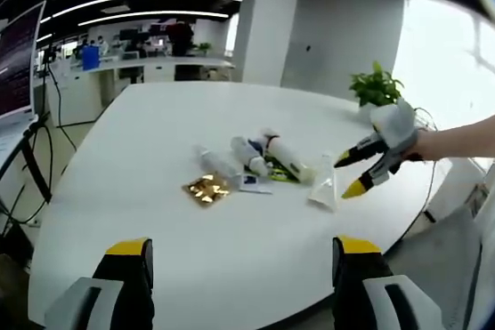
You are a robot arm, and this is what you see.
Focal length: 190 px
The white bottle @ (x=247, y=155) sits 38.0 cm from the camera.
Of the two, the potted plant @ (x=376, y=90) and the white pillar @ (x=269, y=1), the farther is the white pillar.
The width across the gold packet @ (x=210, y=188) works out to 6.4 cm.
